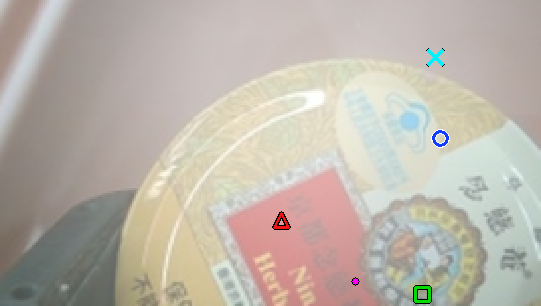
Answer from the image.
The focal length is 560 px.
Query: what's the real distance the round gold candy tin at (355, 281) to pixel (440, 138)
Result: 2.3 cm
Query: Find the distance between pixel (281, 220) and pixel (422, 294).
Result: 2.2 cm
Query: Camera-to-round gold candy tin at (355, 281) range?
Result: 7.5 cm
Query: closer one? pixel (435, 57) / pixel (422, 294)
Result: Pixel (422, 294)
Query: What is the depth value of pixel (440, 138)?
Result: 7.8 cm
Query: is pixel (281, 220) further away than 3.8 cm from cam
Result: Yes
